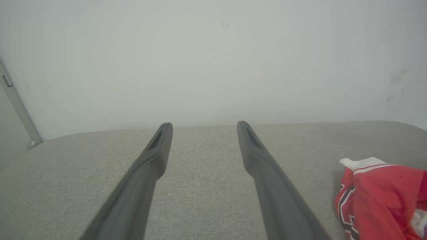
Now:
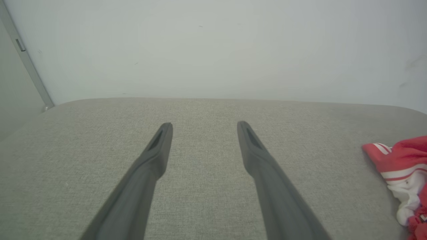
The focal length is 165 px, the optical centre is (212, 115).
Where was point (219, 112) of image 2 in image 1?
[211, 143]
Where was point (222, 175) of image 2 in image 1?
[217, 220]
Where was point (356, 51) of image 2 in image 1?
[341, 71]
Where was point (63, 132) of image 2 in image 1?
[46, 177]
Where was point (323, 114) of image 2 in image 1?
[316, 137]
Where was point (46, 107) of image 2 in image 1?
[33, 142]
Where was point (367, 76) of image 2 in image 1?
[354, 92]
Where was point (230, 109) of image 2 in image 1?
[223, 138]
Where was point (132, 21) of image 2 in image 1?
[121, 54]
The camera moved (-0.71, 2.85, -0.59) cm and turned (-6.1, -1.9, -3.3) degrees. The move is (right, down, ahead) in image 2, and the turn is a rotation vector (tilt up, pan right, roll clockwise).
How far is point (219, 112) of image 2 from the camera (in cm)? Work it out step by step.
Match in image 1: (211, 143)
Lens distortion: small
Without the rotation = (211, 143) rotated by (6.1, 1.9, 3.3) degrees = (215, 125)
Disparity in y = 125 - 112 = 13 px
Pixels from centre = 125 - 115 = 10 px
Depth = (focal length × move down - pixels from centre × move ahead) / disparity = (165 × 2.85 - 10 × (-0.59)) / 13 = (470.25 - (-5.9)) / 13 = 476.15 / 13 = 36.6 cm
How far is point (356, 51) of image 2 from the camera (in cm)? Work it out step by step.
Match in image 1: (341, 71)
Lens distortion: too large to triangulate
Depth by eye ≈ 54.8 cm
